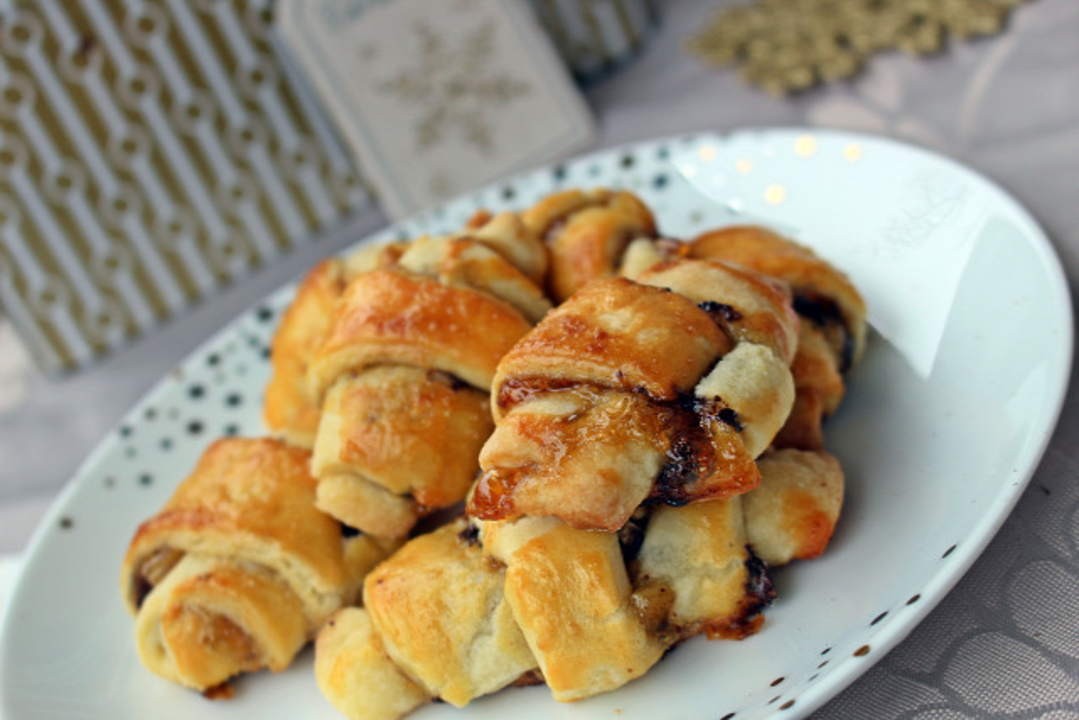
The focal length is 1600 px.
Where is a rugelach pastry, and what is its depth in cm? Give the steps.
Position in the image: (418, 371)
Edge pixels: (348, 523), (496, 216)
Size in the image = sqrt((496 - 348)**2 + (523 - 216)**2) = 341 px
Real size ~ 6.2 cm
Depth = focal length * real size / size in the image = 1600 * 6.2 / 341 = 29.1 cm
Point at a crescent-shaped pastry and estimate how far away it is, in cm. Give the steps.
Position in the image: (641, 398)
Edge pixels: (469, 503), (793, 314)
Size in the image = sqrt((793 - 469)**2 + (503 - 314)**2) = 375 px
Real size ~ 6.0 cm
Depth = focal length * real size / size in the image = 1600 * 6.0 / 375 = 25.6 cm
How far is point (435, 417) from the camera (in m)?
0.288
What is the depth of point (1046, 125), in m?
0.365
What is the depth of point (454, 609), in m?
0.269
